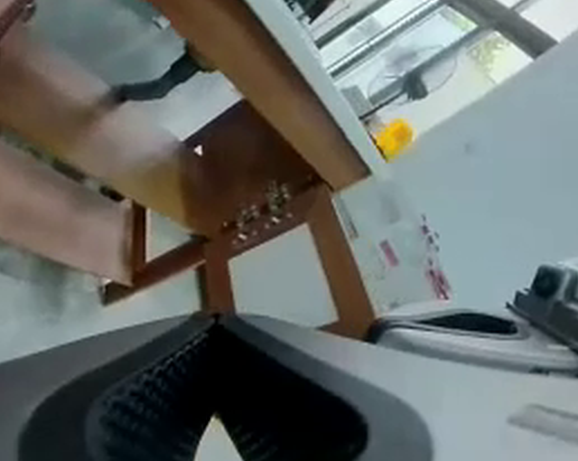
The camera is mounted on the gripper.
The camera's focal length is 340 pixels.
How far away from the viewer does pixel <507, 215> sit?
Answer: Roughly 101 inches
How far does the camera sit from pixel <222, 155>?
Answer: Roughly 30 inches
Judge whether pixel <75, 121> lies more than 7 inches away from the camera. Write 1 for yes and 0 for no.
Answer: 1
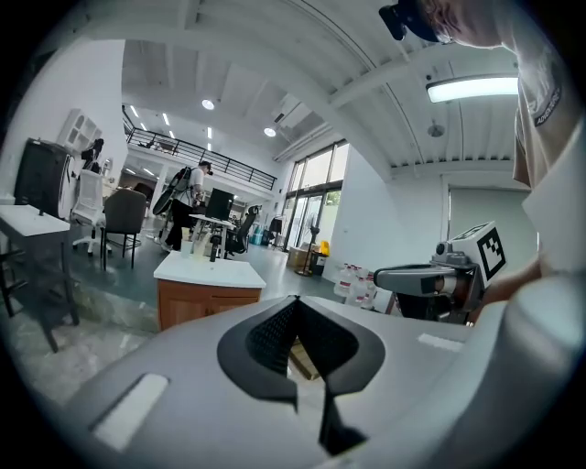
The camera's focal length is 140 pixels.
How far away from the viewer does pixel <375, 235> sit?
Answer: Roughly 99 inches
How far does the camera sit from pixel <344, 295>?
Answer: Roughly 80 inches
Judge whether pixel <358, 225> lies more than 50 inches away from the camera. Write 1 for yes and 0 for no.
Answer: 1
